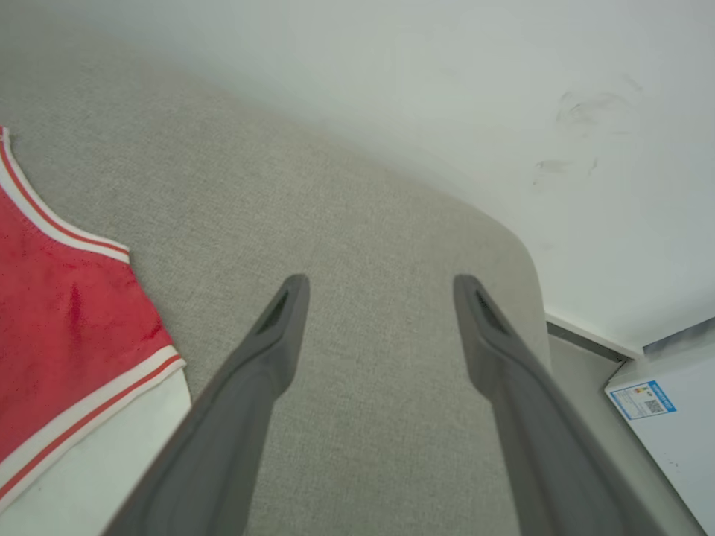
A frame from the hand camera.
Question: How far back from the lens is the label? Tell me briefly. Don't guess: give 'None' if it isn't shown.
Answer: 29.6 inches or so.

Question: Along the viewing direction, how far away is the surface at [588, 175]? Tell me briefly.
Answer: Roughly 21.0 inches.

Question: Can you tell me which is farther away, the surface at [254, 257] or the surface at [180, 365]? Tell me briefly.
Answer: The surface at [254, 257].

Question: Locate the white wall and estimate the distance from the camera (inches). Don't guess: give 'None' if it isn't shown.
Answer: [497, 97], 19.2 inches

